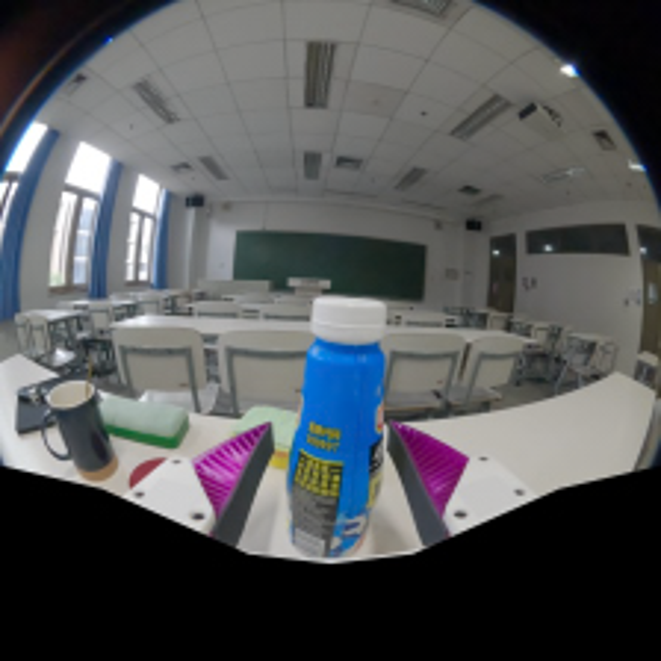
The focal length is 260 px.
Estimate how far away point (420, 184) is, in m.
4.08
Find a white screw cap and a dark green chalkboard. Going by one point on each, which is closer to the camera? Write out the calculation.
White screw cap: pixel (349, 320), depth ≈ 11.7 cm
Dark green chalkboard: pixel (329, 258), depth ≈ 572.5 cm
Depths: 11.7 < 572.5
Closer to the camera: white screw cap
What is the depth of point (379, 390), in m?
0.13
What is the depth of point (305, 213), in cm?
564.0
